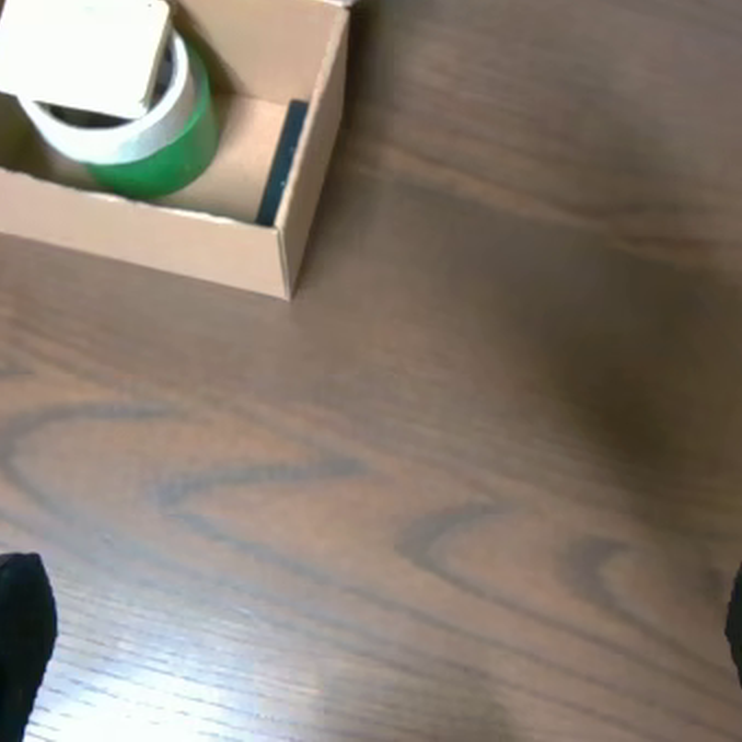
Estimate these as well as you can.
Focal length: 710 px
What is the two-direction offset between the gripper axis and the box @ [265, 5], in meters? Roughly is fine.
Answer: Left: 0.07 m, then up: 0.08 m
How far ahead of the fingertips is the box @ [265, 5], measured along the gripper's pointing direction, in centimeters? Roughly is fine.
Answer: ~35 cm
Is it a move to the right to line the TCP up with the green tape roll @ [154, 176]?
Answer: No
